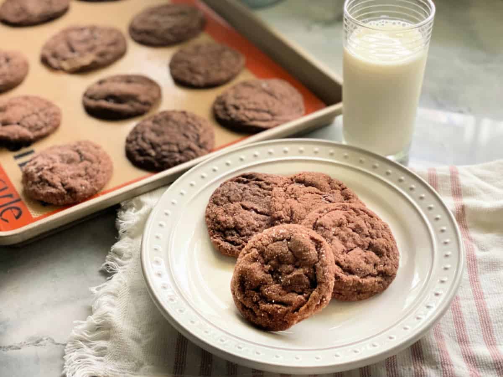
Please work out how wide the chocolate cookie at (282, 276) is. -> I'd put it at 7.2 centimetres.
Estimate the actual length of the milk at (382, 85). -> It comes to about 10.5 centimetres.
What does the milk at (382, 85) measure across? -> Best guess: 6.1 centimetres.
